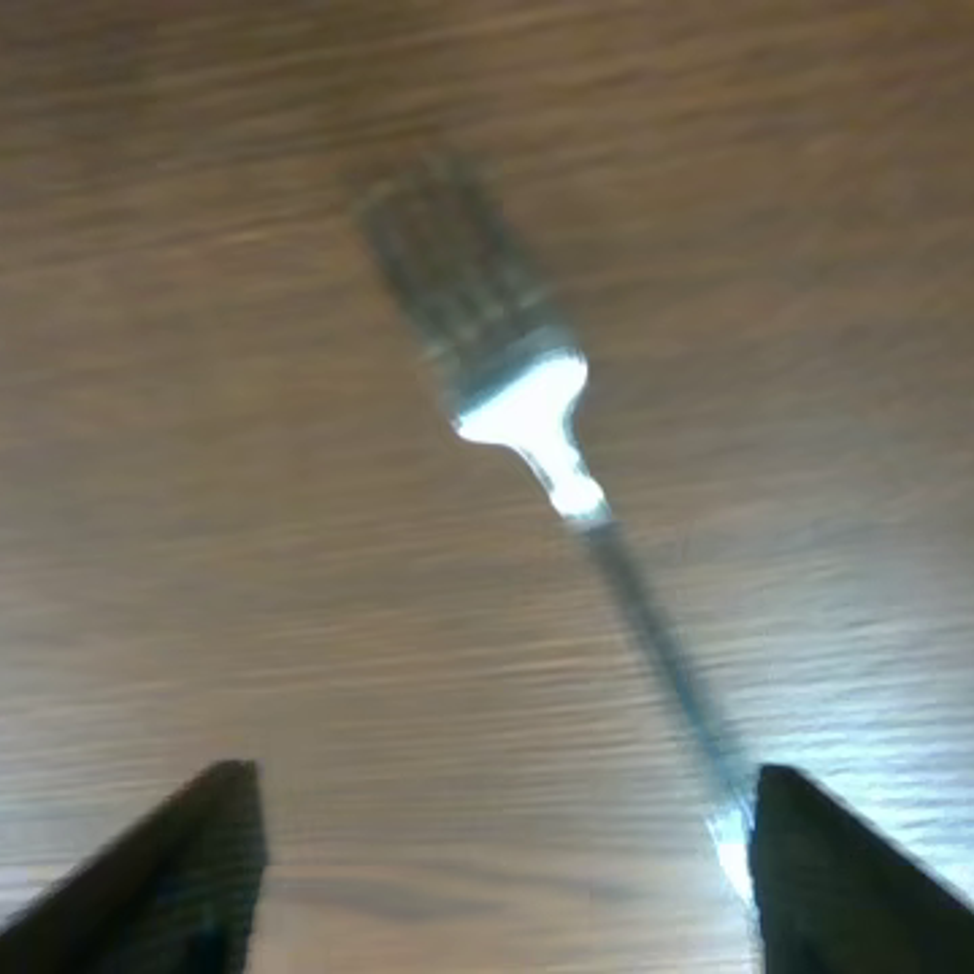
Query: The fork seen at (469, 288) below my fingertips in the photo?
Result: No.
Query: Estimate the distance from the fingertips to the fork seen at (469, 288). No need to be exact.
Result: Around 0.11 metres, I'd say.
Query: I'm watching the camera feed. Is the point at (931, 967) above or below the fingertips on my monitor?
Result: The point at (931, 967) appears below the fingertips in the picture.
